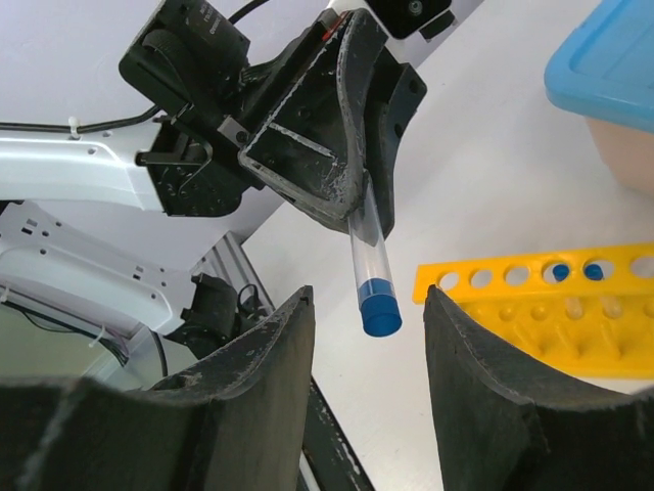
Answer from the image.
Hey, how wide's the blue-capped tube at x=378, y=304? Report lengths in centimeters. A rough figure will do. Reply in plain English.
The physical width of the blue-capped tube at x=378, y=304 comes out to 1 cm.
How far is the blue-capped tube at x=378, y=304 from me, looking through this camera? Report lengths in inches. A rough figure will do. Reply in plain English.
The estimated depth of the blue-capped tube at x=378, y=304 from the camera is 5 in.
